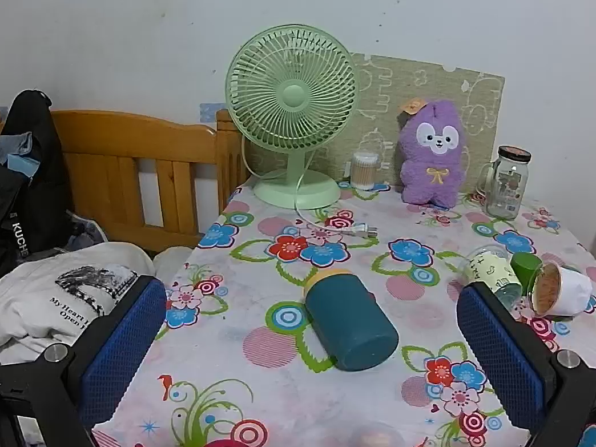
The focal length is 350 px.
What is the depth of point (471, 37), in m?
0.670
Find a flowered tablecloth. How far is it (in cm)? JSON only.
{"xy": [249, 408], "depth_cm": 26.0}
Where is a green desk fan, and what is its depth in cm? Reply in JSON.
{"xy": [292, 116], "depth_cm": 55.7}
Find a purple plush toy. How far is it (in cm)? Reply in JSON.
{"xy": [432, 156], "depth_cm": 67.3}
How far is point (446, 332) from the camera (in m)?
0.359
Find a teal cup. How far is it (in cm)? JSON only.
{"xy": [352, 322], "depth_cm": 31.4}
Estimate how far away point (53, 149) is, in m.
0.714
